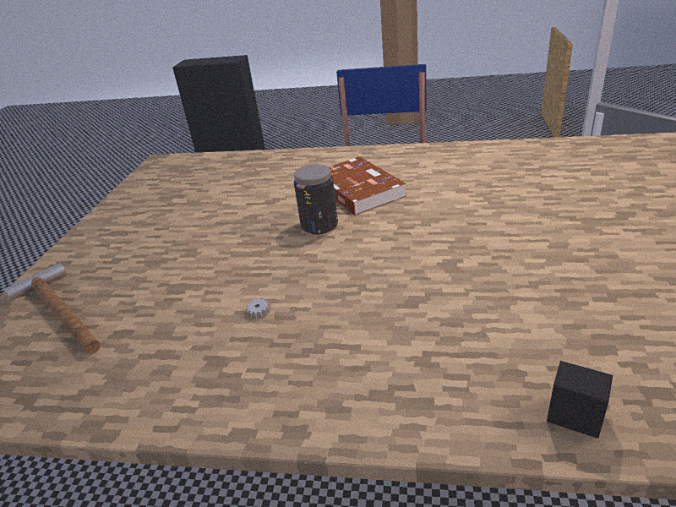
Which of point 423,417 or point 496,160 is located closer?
point 423,417

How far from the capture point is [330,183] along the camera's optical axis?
1.066 meters

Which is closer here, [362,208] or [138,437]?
[138,437]

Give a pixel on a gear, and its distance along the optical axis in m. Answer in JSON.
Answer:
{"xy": [258, 308], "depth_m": 0.901}

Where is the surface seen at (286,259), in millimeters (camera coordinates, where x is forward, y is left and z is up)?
(1045, 105, -13)

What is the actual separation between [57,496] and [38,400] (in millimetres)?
1139

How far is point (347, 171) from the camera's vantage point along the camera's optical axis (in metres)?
1.288

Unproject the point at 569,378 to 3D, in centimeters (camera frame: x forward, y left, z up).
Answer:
(63.6, -28.5, -15.5)

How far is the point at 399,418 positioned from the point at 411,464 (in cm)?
7.0

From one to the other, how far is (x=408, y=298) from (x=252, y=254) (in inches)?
13.96

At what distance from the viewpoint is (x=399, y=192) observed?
3.950 ft

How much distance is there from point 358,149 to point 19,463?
1.585 metres

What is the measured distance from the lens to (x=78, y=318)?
919 millimetres

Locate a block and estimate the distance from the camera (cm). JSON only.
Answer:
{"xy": [580, 399], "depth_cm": 62.1}

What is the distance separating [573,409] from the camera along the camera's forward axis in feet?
2.081

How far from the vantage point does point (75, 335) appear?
0.879 meters

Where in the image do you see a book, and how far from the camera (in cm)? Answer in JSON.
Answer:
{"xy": [364, 185], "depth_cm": 121.2}

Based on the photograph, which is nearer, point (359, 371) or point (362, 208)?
point (359, 371)

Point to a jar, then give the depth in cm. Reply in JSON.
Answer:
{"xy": [315, 198], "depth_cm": 106.0}

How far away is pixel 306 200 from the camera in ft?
3.497

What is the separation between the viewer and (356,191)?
119.1cm
